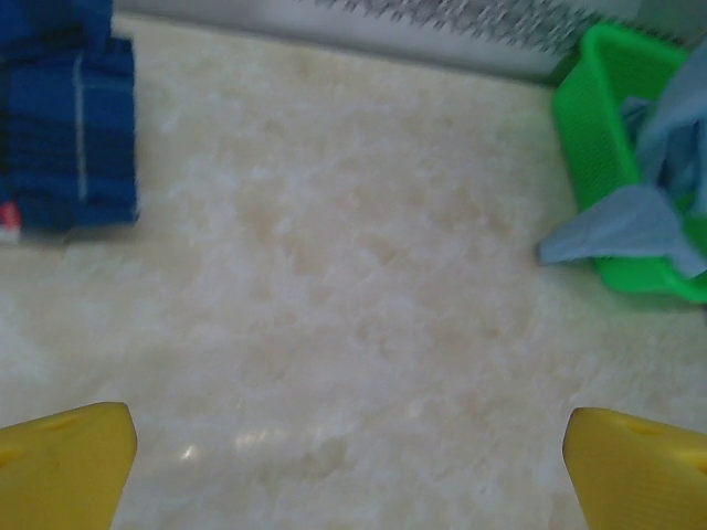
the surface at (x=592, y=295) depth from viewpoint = 21.0 inches
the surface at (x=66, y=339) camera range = 12.1 inches
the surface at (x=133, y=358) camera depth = 12.6 inches
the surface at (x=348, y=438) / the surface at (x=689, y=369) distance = 19.2 inches
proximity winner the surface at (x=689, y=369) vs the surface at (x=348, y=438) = The surface at (x=348, y=438)
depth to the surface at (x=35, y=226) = 10.9 inches
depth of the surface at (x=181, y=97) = 16.0 inches
